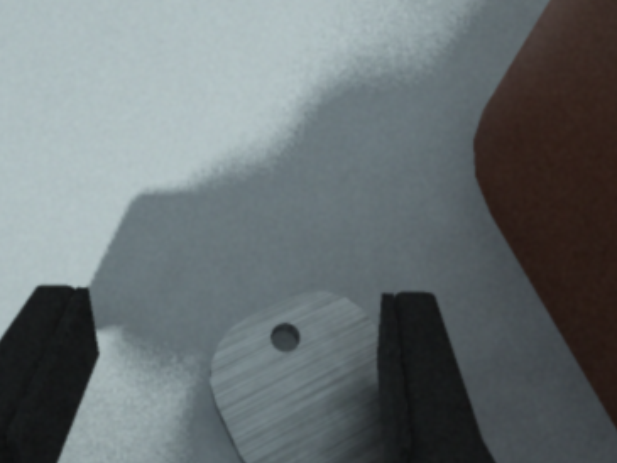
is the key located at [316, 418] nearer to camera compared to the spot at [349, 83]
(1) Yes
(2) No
1

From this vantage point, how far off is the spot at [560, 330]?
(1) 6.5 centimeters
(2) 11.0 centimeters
2

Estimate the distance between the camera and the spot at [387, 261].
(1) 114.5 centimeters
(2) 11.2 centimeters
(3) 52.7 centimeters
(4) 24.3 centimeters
2

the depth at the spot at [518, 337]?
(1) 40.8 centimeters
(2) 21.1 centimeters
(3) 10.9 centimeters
3

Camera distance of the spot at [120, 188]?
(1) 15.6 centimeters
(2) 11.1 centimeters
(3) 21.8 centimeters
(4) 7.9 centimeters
2

